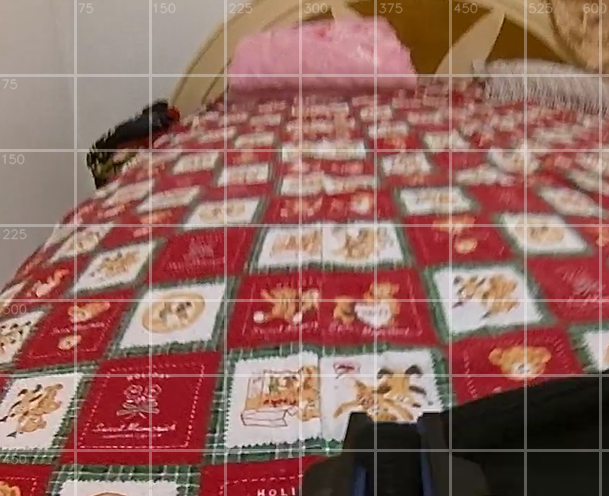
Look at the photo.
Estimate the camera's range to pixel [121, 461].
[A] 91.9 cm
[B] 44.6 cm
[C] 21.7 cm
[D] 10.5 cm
C
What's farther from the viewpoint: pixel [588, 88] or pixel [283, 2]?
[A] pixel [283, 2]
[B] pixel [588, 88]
A
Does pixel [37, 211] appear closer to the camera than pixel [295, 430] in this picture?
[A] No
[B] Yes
A
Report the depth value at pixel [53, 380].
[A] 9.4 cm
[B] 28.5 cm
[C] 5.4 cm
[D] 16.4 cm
B
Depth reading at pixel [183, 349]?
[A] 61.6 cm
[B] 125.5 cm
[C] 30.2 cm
C
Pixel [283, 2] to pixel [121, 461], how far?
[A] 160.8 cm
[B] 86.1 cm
A
